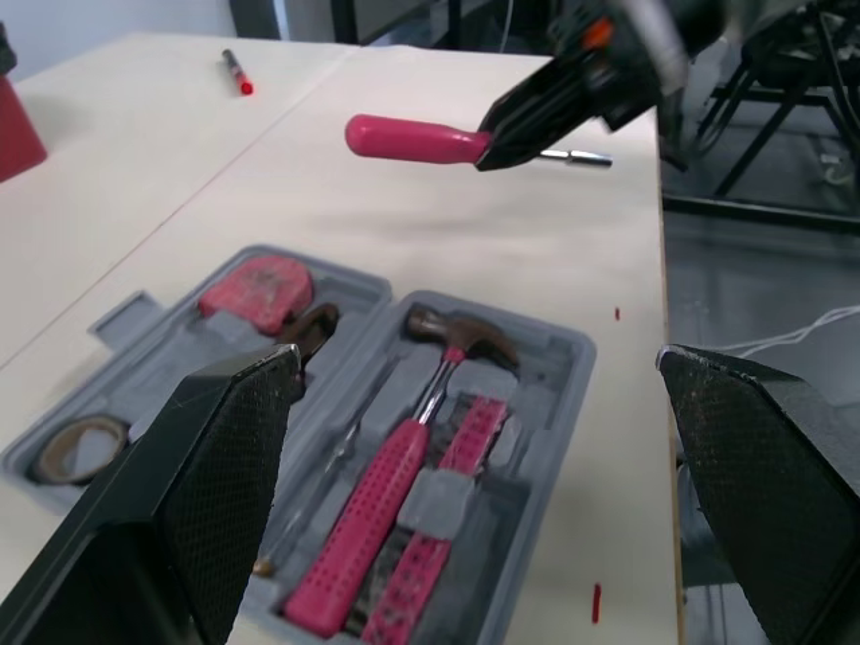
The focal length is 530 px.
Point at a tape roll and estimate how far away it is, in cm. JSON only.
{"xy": [51, 469], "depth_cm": 24.9}
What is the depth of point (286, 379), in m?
0.096
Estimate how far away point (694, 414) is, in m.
0.091
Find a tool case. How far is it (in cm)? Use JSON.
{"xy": [368, 376], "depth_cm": 28.6}
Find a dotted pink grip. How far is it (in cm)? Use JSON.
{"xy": [317, 608], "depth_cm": 19.8}
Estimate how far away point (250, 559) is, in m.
0.077
